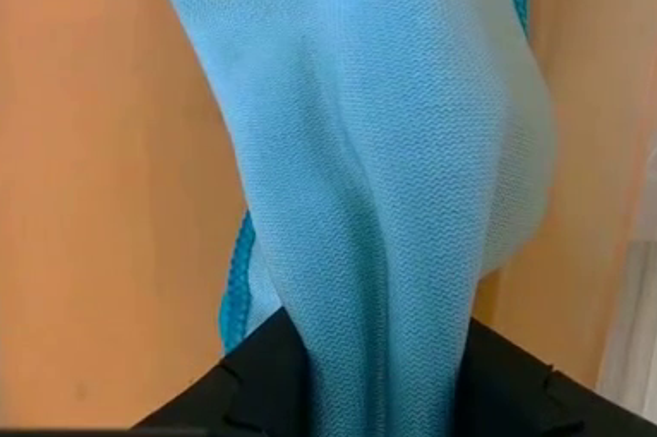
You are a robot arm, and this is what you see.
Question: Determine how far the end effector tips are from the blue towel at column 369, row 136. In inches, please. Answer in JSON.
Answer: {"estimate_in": 1.7}

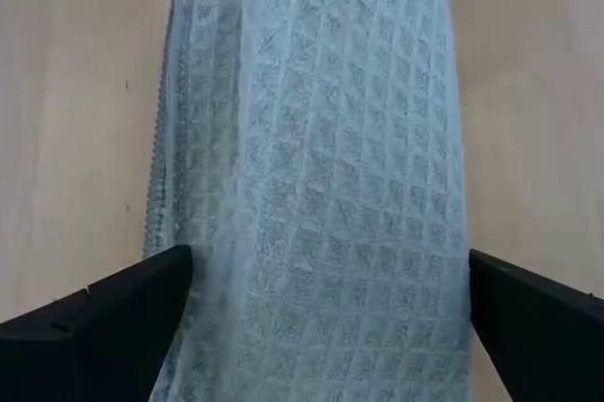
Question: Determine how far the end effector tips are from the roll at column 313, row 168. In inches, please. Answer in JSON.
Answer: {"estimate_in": 1.5}

